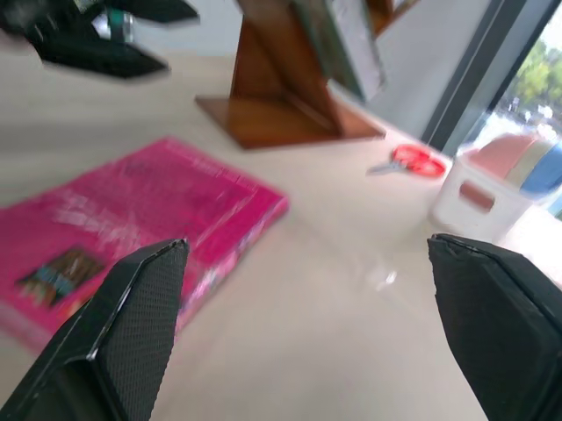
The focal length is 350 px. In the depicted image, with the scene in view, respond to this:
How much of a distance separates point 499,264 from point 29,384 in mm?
90

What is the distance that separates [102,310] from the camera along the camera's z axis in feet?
0.212

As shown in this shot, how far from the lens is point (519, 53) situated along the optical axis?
2.712 ft

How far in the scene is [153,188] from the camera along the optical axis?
0.318m

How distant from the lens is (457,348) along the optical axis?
0.278 ft

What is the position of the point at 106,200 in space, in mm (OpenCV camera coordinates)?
(-140, -9, 289)

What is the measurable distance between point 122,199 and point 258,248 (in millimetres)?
123

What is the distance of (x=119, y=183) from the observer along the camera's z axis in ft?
1.018

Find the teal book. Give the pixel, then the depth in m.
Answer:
[337,44], 0.386 m

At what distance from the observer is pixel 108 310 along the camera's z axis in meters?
0.064

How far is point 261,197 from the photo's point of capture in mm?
339

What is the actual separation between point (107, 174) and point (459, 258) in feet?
1.006

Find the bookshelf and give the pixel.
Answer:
(281, 96)

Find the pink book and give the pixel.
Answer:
[133, 228]

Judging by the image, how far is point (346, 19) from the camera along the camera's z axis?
358 mm

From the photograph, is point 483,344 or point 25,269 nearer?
point 483,344

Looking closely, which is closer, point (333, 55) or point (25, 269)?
point (25, 269)

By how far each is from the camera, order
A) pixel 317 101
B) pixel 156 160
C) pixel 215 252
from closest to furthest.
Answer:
1. pixel 215 252
2. pixel 156 160
3. pixel 317 101

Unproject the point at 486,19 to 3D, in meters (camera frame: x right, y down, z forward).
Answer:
(0.464, -0.421, 0.764)

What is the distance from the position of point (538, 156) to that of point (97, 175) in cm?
43.0
